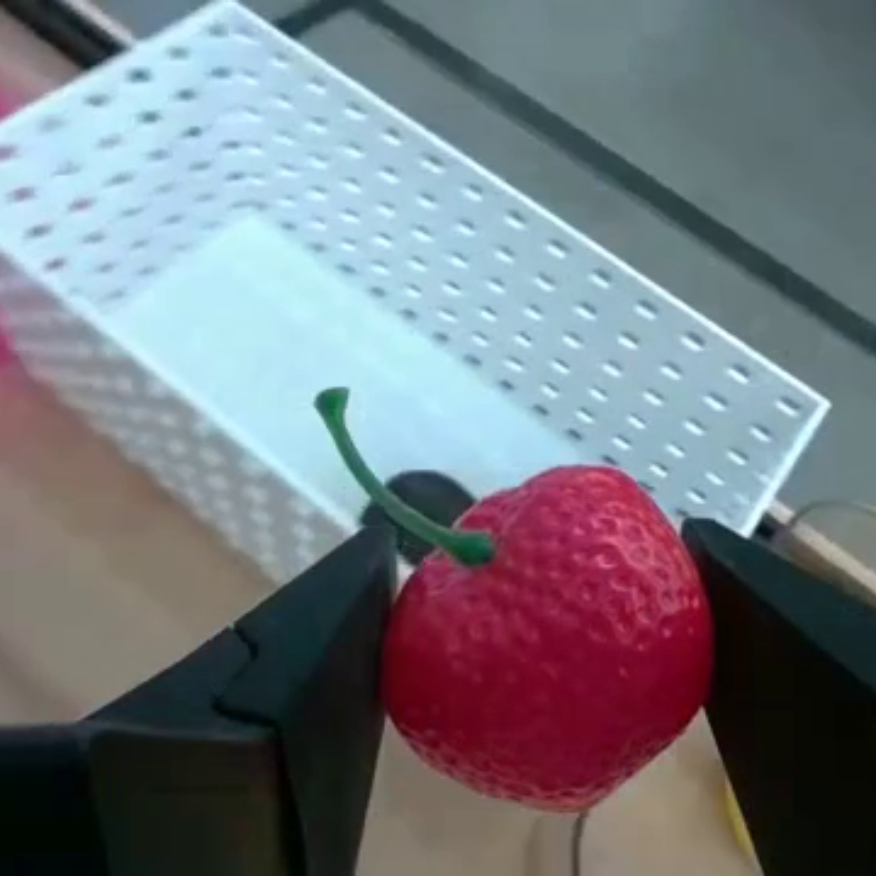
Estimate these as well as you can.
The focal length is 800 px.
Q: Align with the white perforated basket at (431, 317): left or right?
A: left
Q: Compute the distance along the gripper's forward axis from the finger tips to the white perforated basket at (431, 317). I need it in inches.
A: 10.9
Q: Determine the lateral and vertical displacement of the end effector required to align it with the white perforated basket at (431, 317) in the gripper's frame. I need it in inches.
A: 1.3 to the left, then 1.0 down
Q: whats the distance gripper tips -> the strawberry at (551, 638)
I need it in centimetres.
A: 2.6
